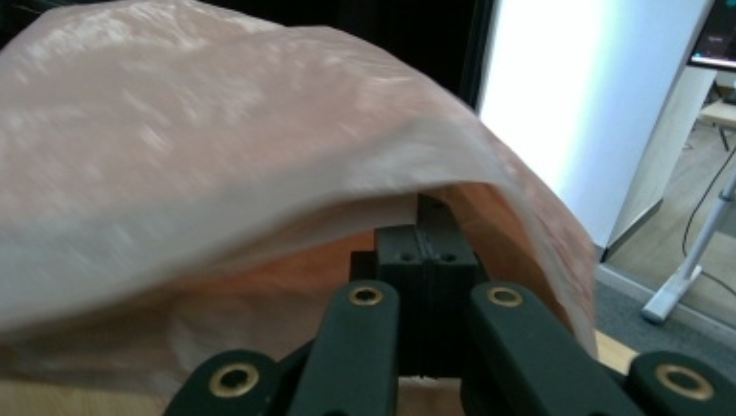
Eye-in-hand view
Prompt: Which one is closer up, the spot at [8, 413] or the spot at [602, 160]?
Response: the spot at [8, 413]

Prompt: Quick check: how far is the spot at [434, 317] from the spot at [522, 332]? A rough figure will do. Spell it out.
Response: two centimetres

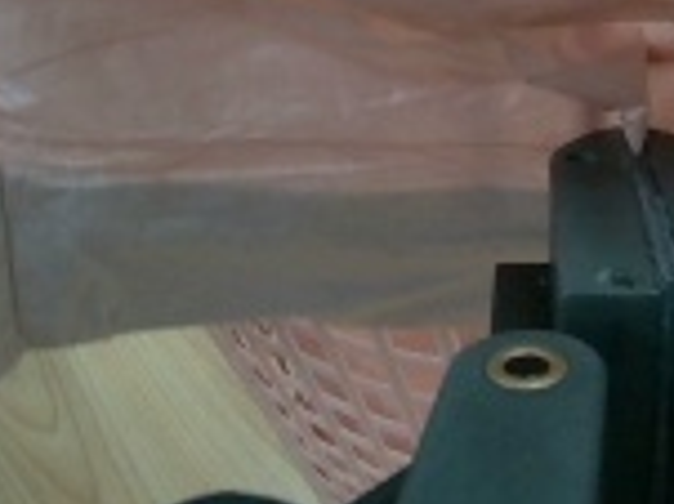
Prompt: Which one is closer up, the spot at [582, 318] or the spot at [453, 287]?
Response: the spot at [582, 318]

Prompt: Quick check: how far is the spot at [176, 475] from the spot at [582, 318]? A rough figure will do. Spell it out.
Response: thirty centimetres

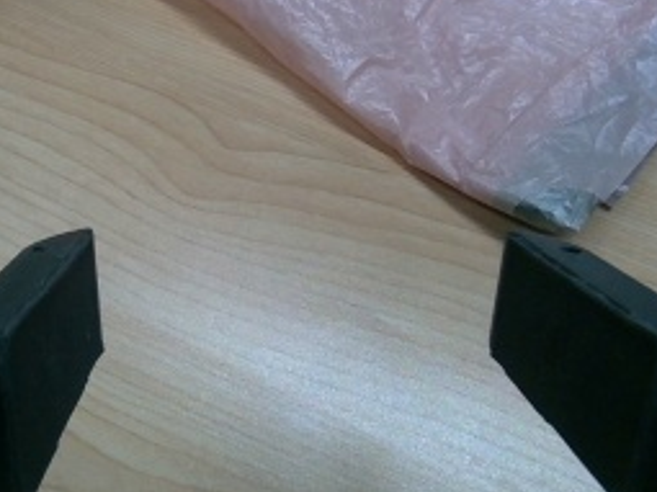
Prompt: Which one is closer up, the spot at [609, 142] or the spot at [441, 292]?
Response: the spot at [441, 292]

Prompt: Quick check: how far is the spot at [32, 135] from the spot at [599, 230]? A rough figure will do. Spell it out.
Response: twenty-one centimetres

